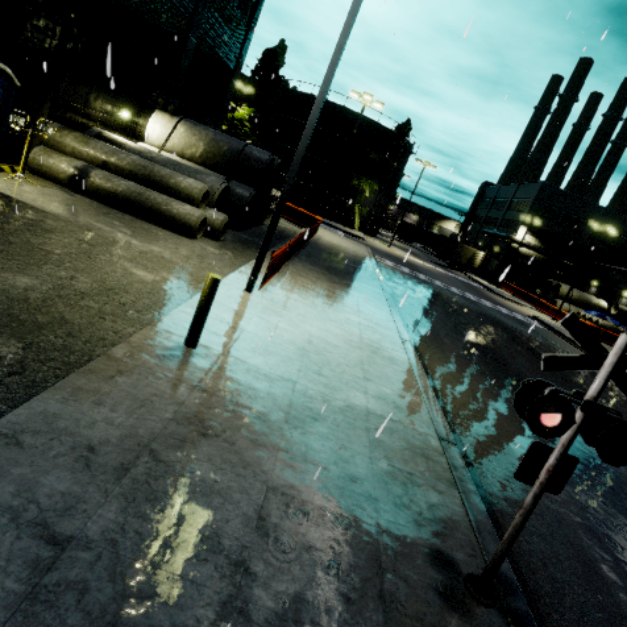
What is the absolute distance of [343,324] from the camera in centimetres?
1097

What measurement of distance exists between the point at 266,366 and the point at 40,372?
3.10 m

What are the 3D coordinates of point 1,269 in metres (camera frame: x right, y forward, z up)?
(-5.01, 7.02, 0.74)

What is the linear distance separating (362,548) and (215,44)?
1061 inches

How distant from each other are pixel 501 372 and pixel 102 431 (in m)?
12.7

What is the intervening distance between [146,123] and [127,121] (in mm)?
1647

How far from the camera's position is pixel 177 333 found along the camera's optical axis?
6.92 m

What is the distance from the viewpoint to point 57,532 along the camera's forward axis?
3277 millimetres

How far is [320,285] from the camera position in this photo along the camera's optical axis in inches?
564

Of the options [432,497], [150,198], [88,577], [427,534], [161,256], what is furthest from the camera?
[150,198]

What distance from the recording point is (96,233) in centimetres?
1065

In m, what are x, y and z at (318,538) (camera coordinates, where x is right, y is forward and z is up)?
(0.06, 4.13, -2.09)

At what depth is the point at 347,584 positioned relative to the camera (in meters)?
3.78

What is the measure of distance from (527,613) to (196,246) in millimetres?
11841

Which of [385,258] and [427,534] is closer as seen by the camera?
[427,534]

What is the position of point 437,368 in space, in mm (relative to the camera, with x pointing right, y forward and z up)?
(3442, 11557, -1471)

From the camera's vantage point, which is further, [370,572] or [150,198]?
[150,198]

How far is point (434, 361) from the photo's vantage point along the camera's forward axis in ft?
39.4

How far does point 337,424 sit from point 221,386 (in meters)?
1.73

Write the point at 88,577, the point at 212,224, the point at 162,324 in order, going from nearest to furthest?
the point at 88,577
the point at 162,324
the point at 212,224

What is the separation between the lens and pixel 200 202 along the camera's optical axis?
587 inches

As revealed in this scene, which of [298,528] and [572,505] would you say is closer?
[298,528]

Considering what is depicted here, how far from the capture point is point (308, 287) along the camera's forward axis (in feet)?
43.7
